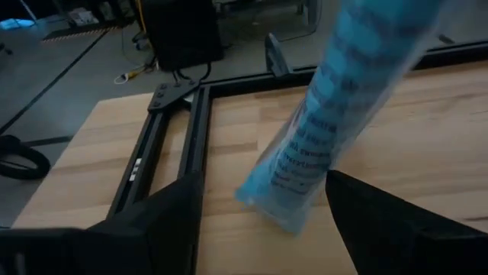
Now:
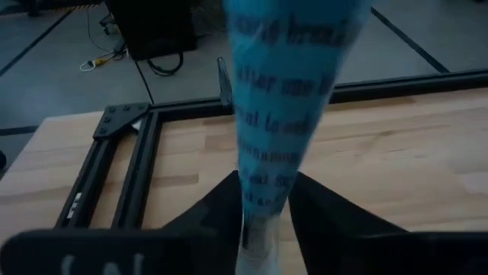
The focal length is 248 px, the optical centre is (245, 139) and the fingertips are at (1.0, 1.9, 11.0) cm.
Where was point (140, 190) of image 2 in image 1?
[201, 154]
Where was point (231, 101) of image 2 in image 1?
[286, 71]
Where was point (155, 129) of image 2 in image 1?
[208, 102]
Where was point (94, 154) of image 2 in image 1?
[150, 126]
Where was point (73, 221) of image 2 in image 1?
[136, 184]
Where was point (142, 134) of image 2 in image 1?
[196, 106]
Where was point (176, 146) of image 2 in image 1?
[230, 118]
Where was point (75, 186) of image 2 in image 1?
[134, 154]
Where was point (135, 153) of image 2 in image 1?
[191, 123]
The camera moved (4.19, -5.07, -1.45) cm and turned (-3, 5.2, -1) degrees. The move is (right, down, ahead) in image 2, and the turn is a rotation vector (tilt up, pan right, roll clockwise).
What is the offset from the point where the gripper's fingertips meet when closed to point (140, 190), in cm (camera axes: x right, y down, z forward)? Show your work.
Match in image 1: (201, 154)
Lens distortion: small
With the camera's turn undone = (201, 154) rotated by (3, -5.2, 1) degrees = (177, 140)
Disparity in y = 140 − 190 = -50 px
Pixels from centre = 140 − 139 = 1 px
Depth = (focal length × move down − pixels from centre × move ahead) / disparity = (248 × (-5.07) − 1 × (-1.45)) / (-50) = (-1257.36 − (-1.45)) / (-50) = -1255.91 / (-50) = 25.1 cm
Right of the camera = (x − centre x) × depth / focal length = (140 − 245) × 25.1 / 248 = -10.6 cm
Down from the camera = (y − centre y) × depth / focal length = (190 − 139) × 25.1 / 248 = 5.2 cm
From the fingertips = (right, down, depth) − fingertips = (-10.6, 5.2, 25.1) − (1.0, 1.9, 11.0) = (-11.6, 3.3, 14.1) cm
Would closing now pinch that exact spot? no
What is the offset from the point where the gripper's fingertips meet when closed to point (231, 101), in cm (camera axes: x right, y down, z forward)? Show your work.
Match in image 1: (286, 71)
Lens distortion: small
With the camera's turn undone = (286, 71) rotated by (3, -5.2, 1) degrees = (265, 58)
Disparity in y = 58 − 101 = -43 px
Pixels from centre = 58 − 139 = -81 px
Depth = (focal length × move down − pixels from centre × move ahead) / disparity = (248 × (-5.07) − (-81) × (-1.45)) / (-43) = (-1257.36 − 117.45) / (-43) = -1374.81 / (-43) = 32.0 cm
Right of the camera = (x − centre x) × depth / focal length = (231 − 245) × 32.0 / 248 = -1.8 cm
Down from the camera = (y − centre y) × depth / focal length = (101 − 139) × 32.0 / 248 = -4.9 cm
From the fingertips = (right, down, depth) − fingertips = (-1.8, -4.9, 32.0) − (1.0, 1.9, 11.0) = (-2.8, -6.8, 21.0) cm
Would closing now pinch that exact spot? no
